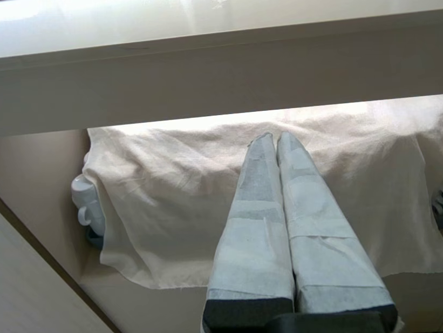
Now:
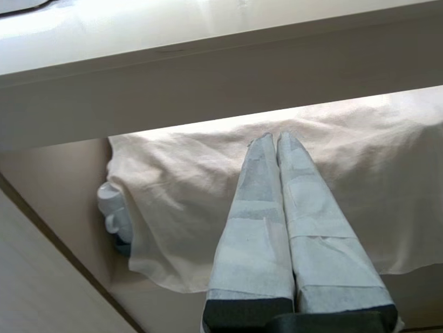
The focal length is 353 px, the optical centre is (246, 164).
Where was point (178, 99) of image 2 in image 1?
[145, 96]
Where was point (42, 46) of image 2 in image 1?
[12, 35]
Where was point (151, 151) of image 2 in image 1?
[128, 146]
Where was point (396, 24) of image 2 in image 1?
[361, 35]
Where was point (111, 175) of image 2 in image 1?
[86, 168]
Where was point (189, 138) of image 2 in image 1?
[166, 135]
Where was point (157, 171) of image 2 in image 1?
[133, 166]
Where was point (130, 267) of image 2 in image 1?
[102, 261]
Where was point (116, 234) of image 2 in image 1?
[89, 226]
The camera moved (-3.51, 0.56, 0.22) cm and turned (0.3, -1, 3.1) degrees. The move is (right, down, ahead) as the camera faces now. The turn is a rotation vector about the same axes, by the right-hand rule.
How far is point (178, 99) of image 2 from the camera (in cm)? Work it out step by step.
Match in image 1: (145, 96)
Lens distortion: small
With the camera's turn undone = (145, 96) rotated by (-0.3, 1, -3.1) degrees = (148, 104)
Disparity in x = 148 - 178 = -30 px
Pixels from centre = 148 - 246 = -98 px
Depth = (focal length × move right - pixels from centre × move ahead) / disparity = (353 × (-3.51) - (-98) × 0.22) / (-30) = (-1239.03 - (-21.56)) / (-30) = -1217.47 / (-30) = 40.6 cm
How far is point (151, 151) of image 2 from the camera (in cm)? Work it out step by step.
Match in image 1: (128, 146)
Lens distortion: small
With the camera's turn undone = (128, 146) rotated by (-0.3, 1, -3.1) degrees = (134, 154)
Disparity in x = 134 - 151 = -17 px
Pixels from centre = 134 - 246 = -112 px
Depth = (focal length × move right - pixels from centre × move ahead) / disparity = (353 × (-3.51) - (-112) × 0.22) / (-17) = (-1239.03 - (-24.64)) / (-17) = -1214.39 / (-17) = 71.4 cm
